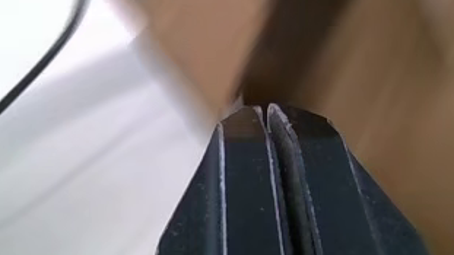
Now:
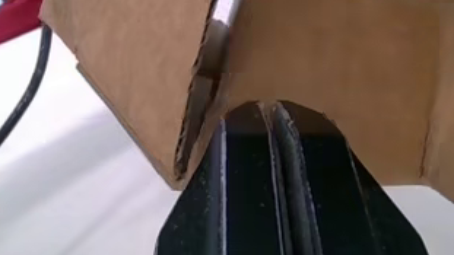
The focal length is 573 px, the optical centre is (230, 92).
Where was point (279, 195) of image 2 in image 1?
on the gripper
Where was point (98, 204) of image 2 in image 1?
[114, 135]
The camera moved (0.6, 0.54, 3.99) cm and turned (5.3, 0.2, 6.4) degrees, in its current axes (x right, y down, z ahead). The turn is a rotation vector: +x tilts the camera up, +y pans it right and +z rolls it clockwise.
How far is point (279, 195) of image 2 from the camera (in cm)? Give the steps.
Same point in image 1: it moves with the camera, so can't triangulate
Depth ≈ 6.8 cm
